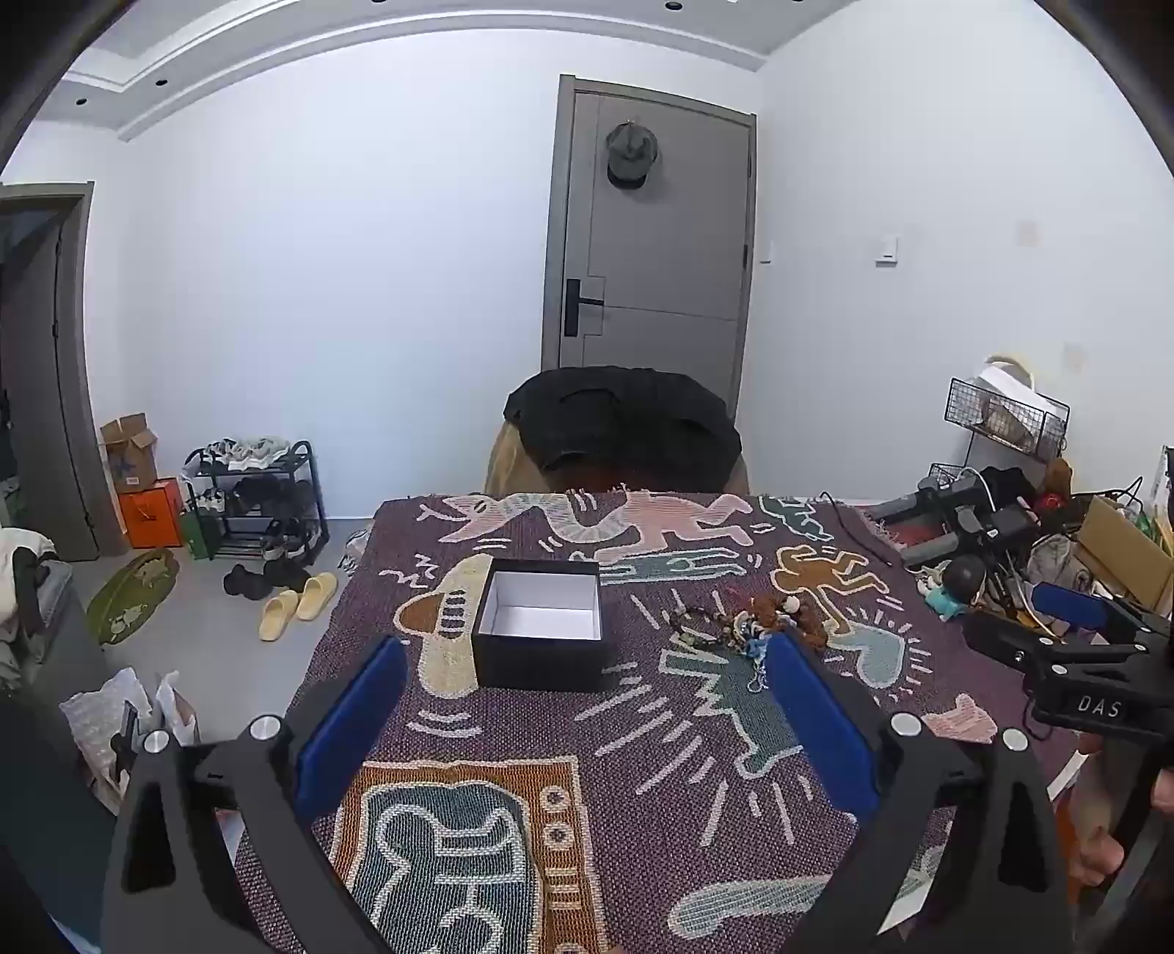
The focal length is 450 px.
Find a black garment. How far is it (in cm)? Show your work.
Location: (646, 425)
Endpoints: (506, 405), (740, 444)
Size in the image = sqrt((740 - 506)^2 + (444 - 405)^2) = 237 px
Actual size ≈ 48.0 cm
Distance from the camera = focal length * actual size / size in the image = 450 * 48.0 / 237 = 91.1 cm
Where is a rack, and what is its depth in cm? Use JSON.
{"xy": [242, 531], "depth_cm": 171.4}
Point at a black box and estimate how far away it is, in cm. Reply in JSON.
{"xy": [556, 597], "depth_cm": 45.0}
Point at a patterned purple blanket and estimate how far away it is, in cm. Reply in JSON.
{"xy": [662, 813], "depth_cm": 25.3}
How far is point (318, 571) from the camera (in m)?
1.642
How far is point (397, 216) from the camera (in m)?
1.404
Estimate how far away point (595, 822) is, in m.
0.245
